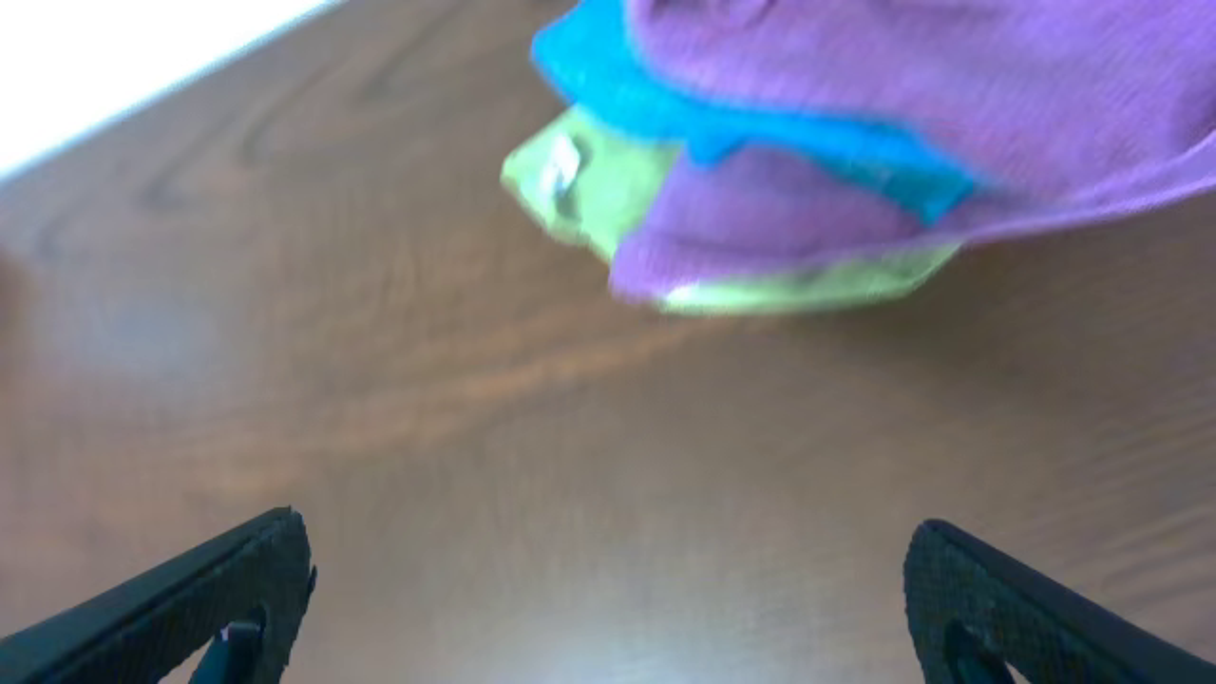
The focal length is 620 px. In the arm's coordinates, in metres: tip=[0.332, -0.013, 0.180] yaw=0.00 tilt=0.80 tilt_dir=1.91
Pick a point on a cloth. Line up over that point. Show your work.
Cloth: at (912, 78)
Spot straight below the gripper: (744, 549)
Offset right in the image ≈ 0.085 m
Offset up in the image ≈ 0.184 m
Image right, in the arm's axes = (cos(yaw), sin(yaw)) = (cos(0.00), sin(0.00)) = (1.000, 0.000)
Image up, in the arm's axes = (-sin(yaw), cos(yaw)) = (0.000, 1.000)
Move = offset right × image right + offset up × image up = 0.085 × (1.000, 0.000) + 0.184 × (0.000, 1.000) = (0.085, 0.184) m
Target = tip + move = (0.332, -0.013) + (0.085, 0.184) = (0.417, 0.171) m
Length of the move = √(0.085² + 0.184²) = 0.203 m
Already lined up (within 0.02 m)? 0.203 ≥ 0.02, so no
